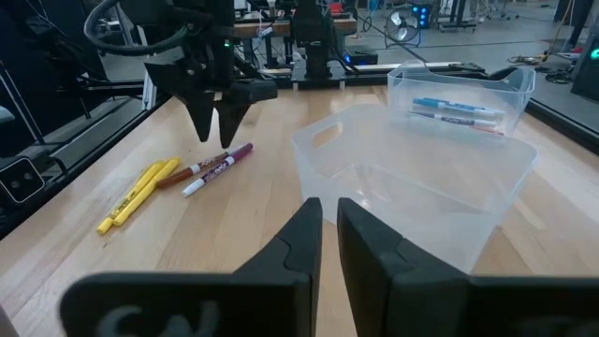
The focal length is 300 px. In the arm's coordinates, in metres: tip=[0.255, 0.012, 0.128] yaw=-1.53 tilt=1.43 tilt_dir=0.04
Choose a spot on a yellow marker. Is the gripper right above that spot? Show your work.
Yellow marker: pixel (169, 168)
Going straight down, the gripper lands: below the picture
Gap right in the picture ≈ -0.195 m
Gap up in the picture ≈ 0.280 m
Picture right, in the arm's axes = (cos(yaw), sin(yaw)) = (cos(-1.53), sin(-1.53)) = (0.041, -0.999)
Picture up, in the arm's axes = (-sin(yaw), cos(yaw)) = (0.999, 0.041)
Move = gap right × picture right + gap up × picture up = -0.195 × (0.041, -0.999) + 0.280 × (0.999, 0.041) = (0.272, 0.206) m
Goal = tip + move = (0.255, 0.012) + (0.272, 0.206) = (0.527, 0.218) m
Length of the move = √(0.272² + 0.206²) = 0.341 m
Lined up (within 0.02 m)? 0.341 ≥ 0.02, so no
